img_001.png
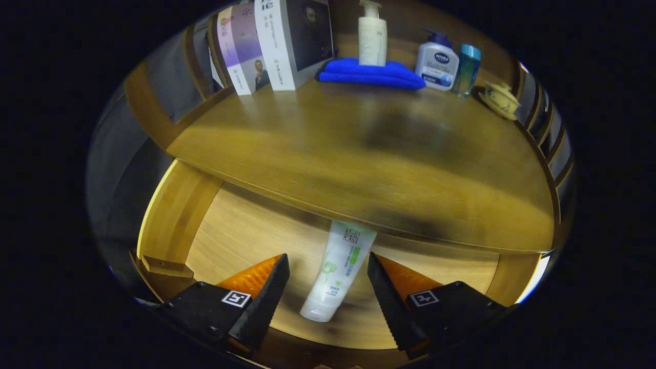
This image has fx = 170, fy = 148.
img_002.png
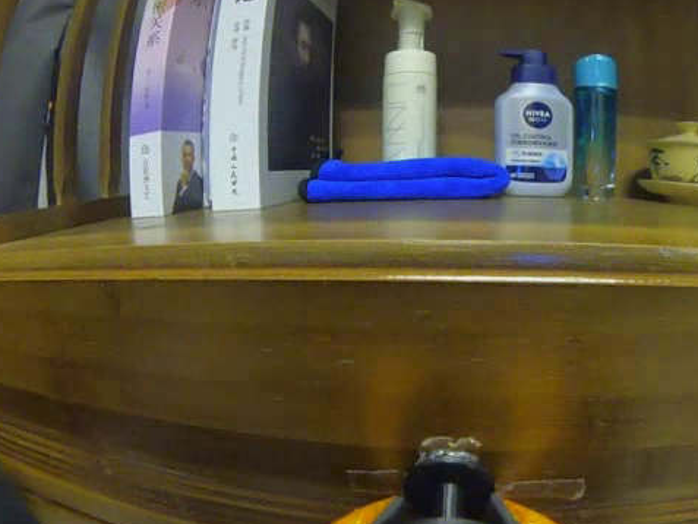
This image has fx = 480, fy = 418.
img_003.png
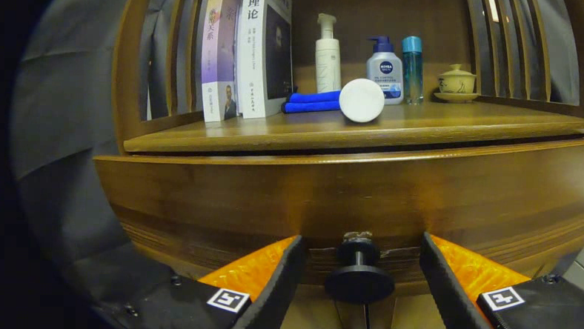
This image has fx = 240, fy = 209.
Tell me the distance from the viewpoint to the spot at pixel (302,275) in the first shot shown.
approx. 0.164 m
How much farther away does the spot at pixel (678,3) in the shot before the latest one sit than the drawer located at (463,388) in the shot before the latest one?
approx. 0.276 m
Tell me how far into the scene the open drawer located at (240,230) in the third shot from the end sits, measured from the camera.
approx. 0.197 m
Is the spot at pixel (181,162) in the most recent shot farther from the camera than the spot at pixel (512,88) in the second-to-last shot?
no
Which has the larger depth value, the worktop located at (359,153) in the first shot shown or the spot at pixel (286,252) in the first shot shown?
the spot at pixel (286,252) in the first shot shown
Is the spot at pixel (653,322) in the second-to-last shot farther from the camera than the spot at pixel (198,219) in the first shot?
no
